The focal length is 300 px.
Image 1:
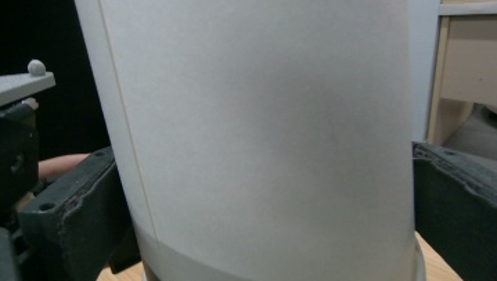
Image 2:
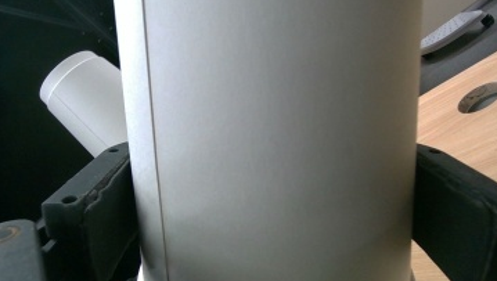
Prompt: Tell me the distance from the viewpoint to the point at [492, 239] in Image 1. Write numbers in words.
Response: Six centimetres

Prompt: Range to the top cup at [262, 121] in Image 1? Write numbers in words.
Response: Five centimetres

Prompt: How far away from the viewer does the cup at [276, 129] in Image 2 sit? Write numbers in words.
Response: Six centimetres

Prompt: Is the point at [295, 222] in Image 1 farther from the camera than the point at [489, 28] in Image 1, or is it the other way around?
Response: The point at [489, 28] in Image 1

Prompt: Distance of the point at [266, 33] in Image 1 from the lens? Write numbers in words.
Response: Five centimetres

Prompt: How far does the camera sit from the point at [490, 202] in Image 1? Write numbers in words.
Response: Six centimetres

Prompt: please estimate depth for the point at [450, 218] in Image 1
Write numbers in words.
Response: Seven centimetres

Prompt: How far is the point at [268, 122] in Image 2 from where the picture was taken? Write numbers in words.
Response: Six centimetres

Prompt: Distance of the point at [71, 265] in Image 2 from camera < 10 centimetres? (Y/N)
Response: Y

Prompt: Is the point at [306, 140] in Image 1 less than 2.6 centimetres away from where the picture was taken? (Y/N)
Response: N

